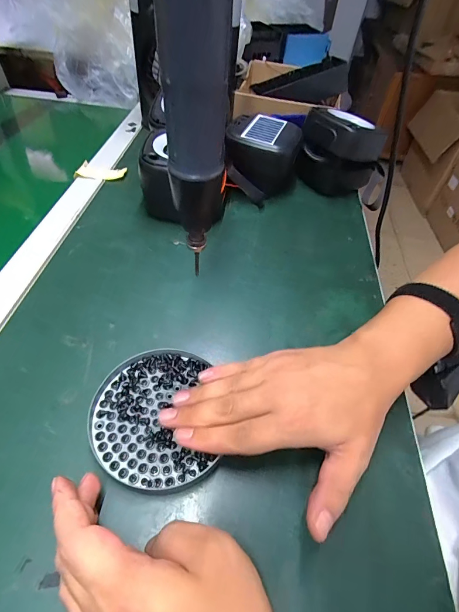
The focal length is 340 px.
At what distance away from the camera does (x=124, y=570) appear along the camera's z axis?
0.165m

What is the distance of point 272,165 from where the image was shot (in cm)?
46.1

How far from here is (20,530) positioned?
22.9cm

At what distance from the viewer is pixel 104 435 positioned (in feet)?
0.860

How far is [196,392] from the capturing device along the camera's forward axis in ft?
0.890

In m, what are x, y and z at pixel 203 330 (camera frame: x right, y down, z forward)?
(-0.027, 0.025, 0.347)

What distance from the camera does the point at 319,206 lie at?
52.0 centimetres

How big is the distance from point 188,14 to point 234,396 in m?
0.225

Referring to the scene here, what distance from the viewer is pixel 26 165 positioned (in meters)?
0.943

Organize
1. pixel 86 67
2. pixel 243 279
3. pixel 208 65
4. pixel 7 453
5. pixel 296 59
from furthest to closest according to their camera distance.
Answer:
1. pixel 296 59
2. pixel 86 67
3. pixel 243 279
4. pixel 7 453
5. pixel 208 65

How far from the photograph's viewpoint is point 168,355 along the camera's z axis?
1.004 feet

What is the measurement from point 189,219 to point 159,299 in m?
0.174

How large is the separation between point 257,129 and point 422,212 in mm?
2151

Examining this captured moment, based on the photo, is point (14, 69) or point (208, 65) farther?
point (14, 69)

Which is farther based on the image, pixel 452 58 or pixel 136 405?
pixel 452 58

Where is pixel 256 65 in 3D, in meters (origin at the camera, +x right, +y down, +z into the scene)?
(0.056, -0.502, 0.700)

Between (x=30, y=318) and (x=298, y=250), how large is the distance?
12.72 inches

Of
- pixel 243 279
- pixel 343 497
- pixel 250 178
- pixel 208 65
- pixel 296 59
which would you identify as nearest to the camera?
pixel 208 65

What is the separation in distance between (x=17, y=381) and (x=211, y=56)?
0.290 metres

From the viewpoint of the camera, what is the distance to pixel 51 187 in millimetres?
1014

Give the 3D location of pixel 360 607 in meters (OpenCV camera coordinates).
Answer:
(0.088, 0.201, 0.223)

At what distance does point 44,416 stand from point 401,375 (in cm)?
29.3
